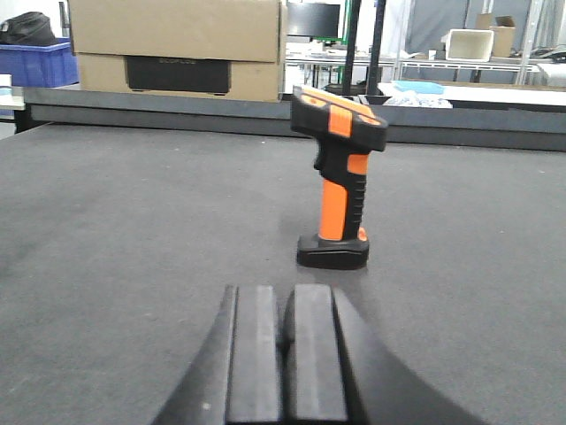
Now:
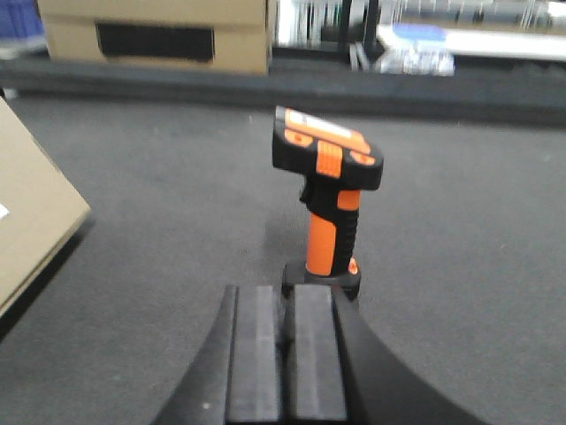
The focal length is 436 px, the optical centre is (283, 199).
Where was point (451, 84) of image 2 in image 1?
[449, 113]
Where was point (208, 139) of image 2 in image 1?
[224, 155]
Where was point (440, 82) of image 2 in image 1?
[439, 111]
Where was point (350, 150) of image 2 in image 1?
[358, 114]
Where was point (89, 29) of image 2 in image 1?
[118, 65]
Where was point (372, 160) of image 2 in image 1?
[378, 123]
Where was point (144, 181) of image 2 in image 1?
[166, 183]
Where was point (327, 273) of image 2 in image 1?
[339, 237]
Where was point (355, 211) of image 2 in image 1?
[364, 176]
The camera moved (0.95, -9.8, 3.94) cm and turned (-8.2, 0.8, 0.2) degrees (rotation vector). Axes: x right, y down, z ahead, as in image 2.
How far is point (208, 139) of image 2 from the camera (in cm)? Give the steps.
Match in image 1: (224, 155)
Lens distortion: small
With the camera's turn undone = (224, 155) rotated by (8.2, -0.8, -0.2) degrees = (216, 91)
Disparity in y = 91 - 139 = -48 px
Pixels from centre = 91 - 199 = -108 px
Depth = (focal length * move down - pixels from centre * move ahead) / disparity = (436 * (-9.8) - (-108) * 3.94) / (-48) = (-4272.8 - (-425.52)) / (-48) = -3847.28 / (-48) = 80.2 cm
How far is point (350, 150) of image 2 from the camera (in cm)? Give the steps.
Match in image 1: (358, 114)
Lens distortion: small
With the camera's turn undone = (358, 114) rotated by (8.2, -0.8, -0.2) degrees = (354, 47)
Disparity in y = 47 - 150 = -103 px
Pixels from centre = 47 - 199 = -152 px
Depth = (focal length * move down - pixels from centre * move ahead) / disparity = (436 * (-9.8) - (-152) * 3.94) / (-103) = (-4272.8 - (-598.88)) / (-103) = -3673.92 / (-103) = 35.7 cm
